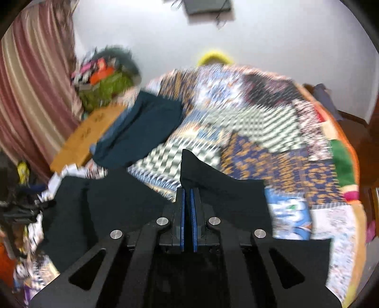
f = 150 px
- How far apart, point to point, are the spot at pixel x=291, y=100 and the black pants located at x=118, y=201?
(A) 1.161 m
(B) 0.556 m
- B
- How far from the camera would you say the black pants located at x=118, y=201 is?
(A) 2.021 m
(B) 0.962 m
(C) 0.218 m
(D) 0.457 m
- C
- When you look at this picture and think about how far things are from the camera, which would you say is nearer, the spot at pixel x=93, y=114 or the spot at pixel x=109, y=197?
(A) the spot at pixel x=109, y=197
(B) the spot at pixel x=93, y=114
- A
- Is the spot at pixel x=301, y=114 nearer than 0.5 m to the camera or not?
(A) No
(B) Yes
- B
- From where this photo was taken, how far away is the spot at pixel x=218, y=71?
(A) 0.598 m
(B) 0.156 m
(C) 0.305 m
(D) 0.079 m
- A
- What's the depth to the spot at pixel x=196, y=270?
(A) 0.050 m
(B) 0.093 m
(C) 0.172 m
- B
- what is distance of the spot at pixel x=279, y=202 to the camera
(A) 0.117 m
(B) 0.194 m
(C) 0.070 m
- B
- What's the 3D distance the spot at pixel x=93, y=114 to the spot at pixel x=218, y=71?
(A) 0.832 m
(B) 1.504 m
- A
